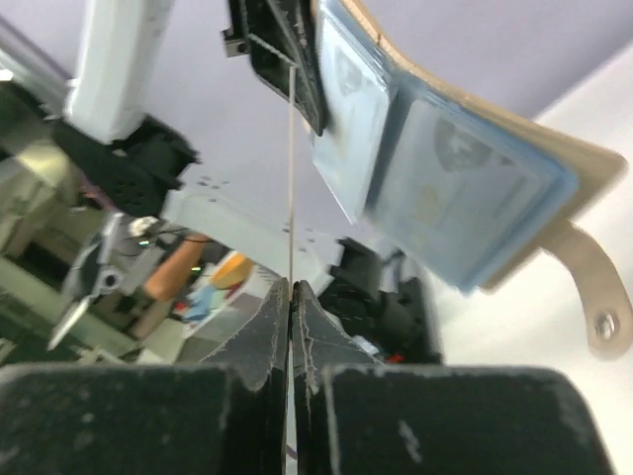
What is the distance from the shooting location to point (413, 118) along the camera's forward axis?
0.175 meters

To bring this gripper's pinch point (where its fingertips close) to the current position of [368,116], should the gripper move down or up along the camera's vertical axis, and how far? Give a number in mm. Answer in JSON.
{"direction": "up", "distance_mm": 70}

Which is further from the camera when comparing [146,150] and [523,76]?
[523,76]

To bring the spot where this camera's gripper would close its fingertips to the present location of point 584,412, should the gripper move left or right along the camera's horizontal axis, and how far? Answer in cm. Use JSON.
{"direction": "right", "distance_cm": 2.9}

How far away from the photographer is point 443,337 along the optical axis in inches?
19.72

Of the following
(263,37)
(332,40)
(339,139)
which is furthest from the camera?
(263,37)

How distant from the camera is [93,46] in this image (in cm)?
35.5

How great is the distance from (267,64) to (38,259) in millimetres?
5034

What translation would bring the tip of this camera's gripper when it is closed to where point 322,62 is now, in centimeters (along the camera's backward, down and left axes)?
(-6.0, -10.3, -1.2)

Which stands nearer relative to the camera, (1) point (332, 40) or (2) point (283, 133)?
(1) point (332, 40)

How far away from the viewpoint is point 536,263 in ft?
1.527

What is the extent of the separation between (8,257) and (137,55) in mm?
4923

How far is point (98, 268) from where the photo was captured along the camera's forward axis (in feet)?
2.049

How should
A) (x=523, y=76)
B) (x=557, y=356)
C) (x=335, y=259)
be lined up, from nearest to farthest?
(x=557, y=356) < (x=335, y=259) < (x=523, y=76)

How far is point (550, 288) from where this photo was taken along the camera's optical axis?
432 mm

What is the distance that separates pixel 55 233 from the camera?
174.11 inches

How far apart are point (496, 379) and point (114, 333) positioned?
5452 millimetres

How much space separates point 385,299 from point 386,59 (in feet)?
1.267

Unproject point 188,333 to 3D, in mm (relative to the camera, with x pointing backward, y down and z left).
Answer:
(-1046, 239, 319)

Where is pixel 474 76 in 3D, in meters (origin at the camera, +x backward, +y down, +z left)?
(-0.665, -0.246, -0.241)

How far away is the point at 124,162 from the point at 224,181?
0.107 meters

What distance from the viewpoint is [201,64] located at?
2.272 feet

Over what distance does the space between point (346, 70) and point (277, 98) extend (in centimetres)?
55.2

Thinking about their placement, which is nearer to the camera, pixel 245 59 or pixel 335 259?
pixel 335 259

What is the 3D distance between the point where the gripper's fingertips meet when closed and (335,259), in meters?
0.338

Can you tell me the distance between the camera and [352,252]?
50.2 centimetres

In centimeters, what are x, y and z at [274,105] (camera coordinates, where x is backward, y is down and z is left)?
(-71.7, -22.2, 7.2)
